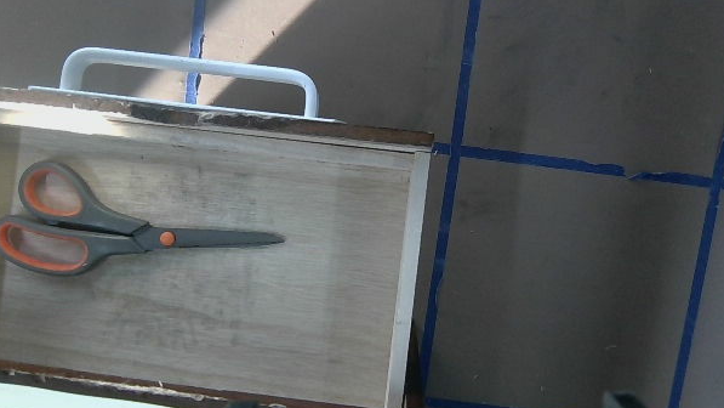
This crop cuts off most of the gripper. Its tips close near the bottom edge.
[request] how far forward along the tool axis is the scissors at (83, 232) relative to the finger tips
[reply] Around 22.6 centimetres
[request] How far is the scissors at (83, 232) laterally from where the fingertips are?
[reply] Left by 22.2 centimetres
